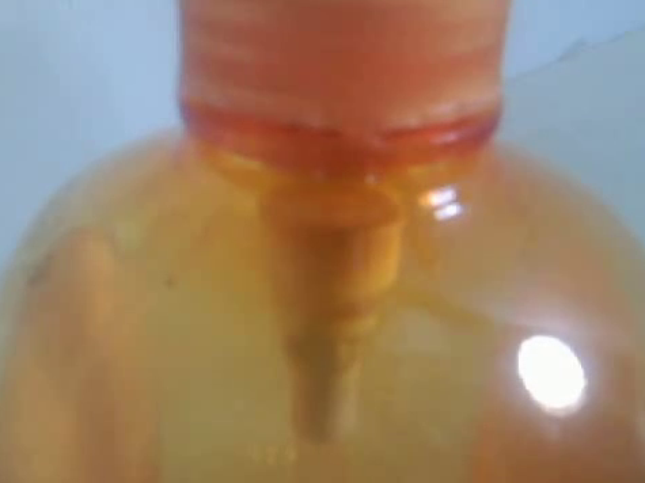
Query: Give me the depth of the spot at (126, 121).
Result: About 0.471 m
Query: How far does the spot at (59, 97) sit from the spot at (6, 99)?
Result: About 0.035 m
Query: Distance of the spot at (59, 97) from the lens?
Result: About 0.455 m
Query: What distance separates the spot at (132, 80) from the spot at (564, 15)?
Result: About 0.303 m
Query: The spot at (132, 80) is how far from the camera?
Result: About 0.454 m
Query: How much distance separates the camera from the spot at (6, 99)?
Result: About 0.453 m
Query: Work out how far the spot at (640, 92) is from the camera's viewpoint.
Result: About 0.436 m
